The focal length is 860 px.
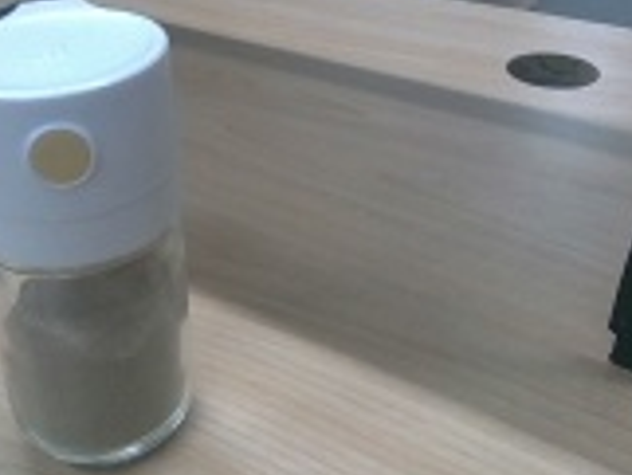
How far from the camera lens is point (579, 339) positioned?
1.297 feet

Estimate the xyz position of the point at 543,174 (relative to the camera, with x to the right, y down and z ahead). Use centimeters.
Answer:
(12.9, -3.7, 51.8)

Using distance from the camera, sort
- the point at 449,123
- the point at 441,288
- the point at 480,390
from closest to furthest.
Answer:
the point at 480,390, the point at 441,288, the point at 449,123

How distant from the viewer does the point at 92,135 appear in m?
0.241

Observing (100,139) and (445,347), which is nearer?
(100,139)

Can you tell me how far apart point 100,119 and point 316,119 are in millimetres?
342

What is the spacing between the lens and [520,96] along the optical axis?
60.6 centimetres

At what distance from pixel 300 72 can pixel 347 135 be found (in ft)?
0.350

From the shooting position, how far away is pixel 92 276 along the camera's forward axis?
26.8 cm

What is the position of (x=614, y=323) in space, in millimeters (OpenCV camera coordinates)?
(121, 35, 378)

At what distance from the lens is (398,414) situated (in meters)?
0.354

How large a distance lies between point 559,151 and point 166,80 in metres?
0.341

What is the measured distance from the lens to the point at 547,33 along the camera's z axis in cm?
70.3

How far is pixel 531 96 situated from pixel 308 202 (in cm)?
20.5

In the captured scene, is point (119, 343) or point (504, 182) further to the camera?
point (504, 182)

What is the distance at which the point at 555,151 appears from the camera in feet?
1.778

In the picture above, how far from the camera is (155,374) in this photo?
30.8 centimetres

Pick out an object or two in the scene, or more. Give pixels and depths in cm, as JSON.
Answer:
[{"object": "white-capped jar", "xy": [68, 257], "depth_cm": 26.1}]
